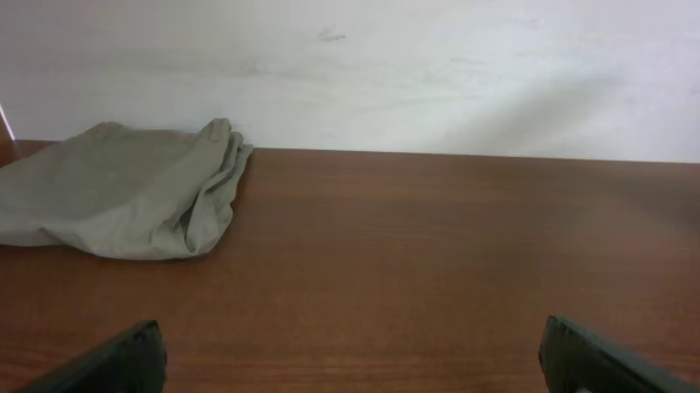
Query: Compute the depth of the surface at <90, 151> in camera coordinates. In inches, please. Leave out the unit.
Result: 21.2
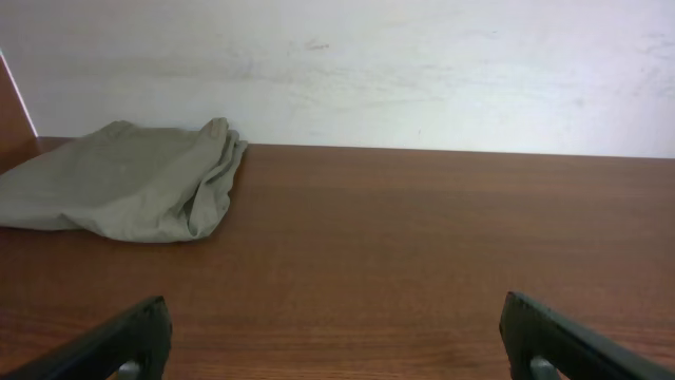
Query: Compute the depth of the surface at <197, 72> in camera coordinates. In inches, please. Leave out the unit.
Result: 22.4
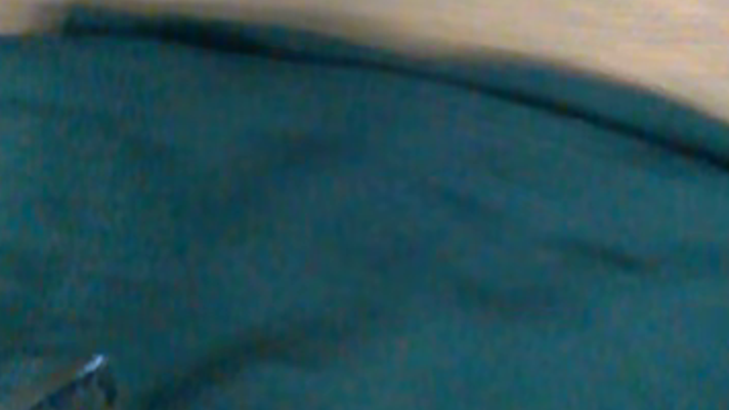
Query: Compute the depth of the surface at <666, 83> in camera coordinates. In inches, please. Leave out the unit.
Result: 11.6
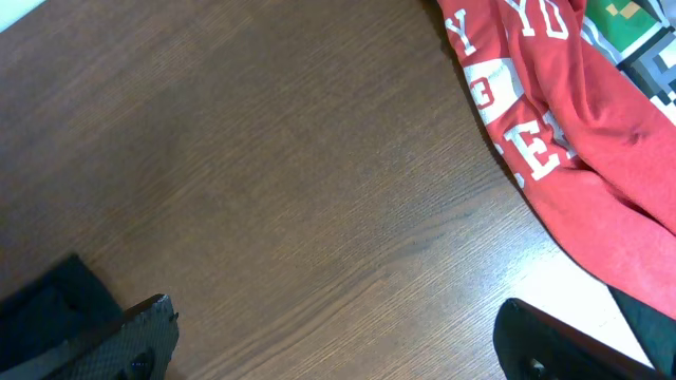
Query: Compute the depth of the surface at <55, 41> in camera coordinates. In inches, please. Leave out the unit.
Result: 13.6
